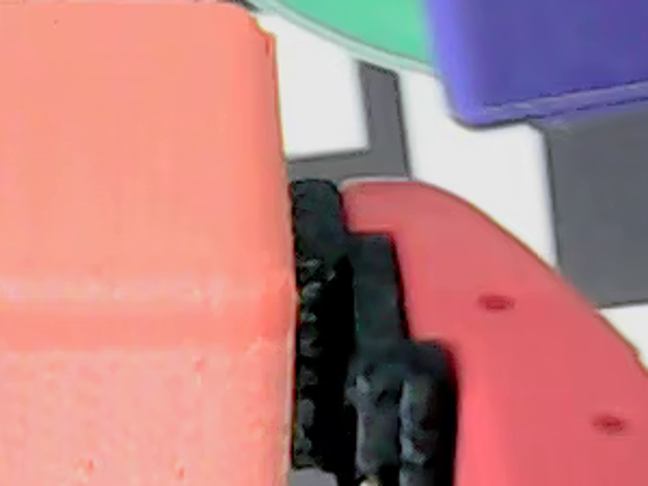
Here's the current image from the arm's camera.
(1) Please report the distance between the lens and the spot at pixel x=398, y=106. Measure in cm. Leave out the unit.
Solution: 18.0
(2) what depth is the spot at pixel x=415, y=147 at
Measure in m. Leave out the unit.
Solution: 0.182
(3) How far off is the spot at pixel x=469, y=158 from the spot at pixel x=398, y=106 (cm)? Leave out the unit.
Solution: 1.2
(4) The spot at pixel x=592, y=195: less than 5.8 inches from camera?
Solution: no
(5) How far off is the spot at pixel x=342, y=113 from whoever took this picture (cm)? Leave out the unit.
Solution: 18.0
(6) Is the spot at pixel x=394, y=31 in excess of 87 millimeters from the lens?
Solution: yes
